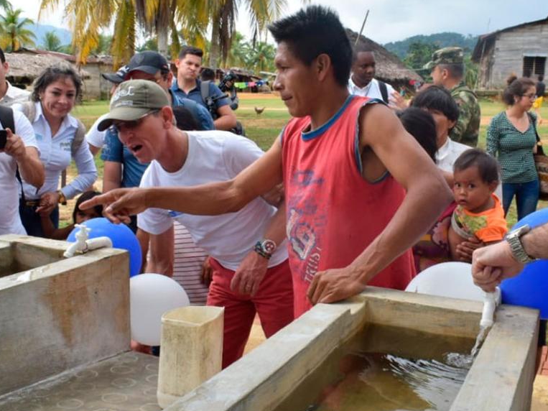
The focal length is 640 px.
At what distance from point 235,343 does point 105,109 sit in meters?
26.1

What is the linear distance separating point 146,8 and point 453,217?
521 inches

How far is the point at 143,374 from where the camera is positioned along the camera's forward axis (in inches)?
92.8

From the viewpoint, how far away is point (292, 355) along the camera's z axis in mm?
1506

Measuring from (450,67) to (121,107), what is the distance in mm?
3505

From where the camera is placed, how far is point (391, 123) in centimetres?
212

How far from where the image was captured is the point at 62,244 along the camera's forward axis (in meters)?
2.64

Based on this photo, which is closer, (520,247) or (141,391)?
(520,247)

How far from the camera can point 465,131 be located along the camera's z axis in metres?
5.09

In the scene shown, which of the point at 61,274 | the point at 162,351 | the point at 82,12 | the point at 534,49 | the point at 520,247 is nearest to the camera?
the point at 520,247

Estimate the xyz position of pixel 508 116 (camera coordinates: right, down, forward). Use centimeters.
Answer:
(216, -82, 577)

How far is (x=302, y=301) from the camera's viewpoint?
237 centimetres

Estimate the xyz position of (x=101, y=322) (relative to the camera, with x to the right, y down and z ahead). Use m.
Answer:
(-0.65, 0.44, 2.48)

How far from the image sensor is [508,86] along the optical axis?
229 inches

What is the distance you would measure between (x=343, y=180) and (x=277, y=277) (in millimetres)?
965

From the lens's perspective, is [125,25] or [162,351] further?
[125,25]

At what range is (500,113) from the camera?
588cm

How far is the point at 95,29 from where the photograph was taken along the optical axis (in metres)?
15.9

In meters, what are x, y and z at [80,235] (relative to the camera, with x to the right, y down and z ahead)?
(-0.72, 0.11, 2.46)

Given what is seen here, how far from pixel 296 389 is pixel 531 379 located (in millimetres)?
735

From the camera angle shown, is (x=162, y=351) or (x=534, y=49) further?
(x=534, y=49)

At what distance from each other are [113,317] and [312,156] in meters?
1.00

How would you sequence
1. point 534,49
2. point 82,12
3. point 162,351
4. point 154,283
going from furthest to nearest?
point 534,49 > point 82,12 > point 154,283 > point 162,351
